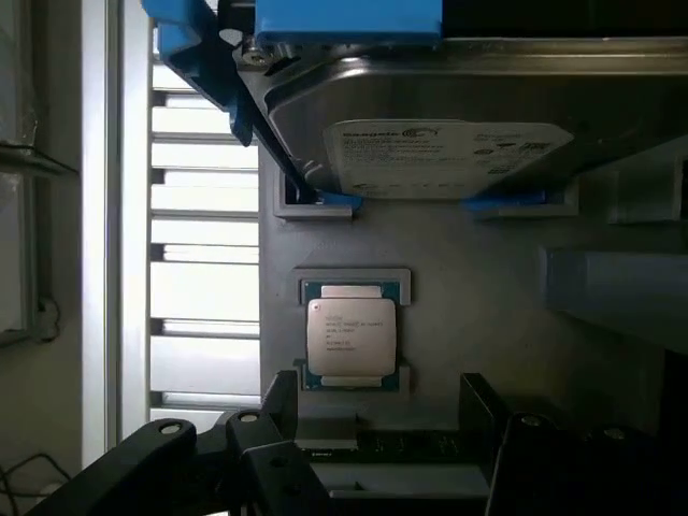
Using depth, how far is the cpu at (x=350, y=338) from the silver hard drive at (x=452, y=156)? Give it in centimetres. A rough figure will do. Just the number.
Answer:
11
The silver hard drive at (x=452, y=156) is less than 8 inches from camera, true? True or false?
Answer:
True.
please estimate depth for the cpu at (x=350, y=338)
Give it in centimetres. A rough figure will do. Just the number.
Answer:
20
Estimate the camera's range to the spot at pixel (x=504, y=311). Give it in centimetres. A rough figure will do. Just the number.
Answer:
21
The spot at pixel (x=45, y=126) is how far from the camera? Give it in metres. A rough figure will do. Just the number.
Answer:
1.02
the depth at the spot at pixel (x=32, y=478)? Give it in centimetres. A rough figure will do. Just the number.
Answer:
110
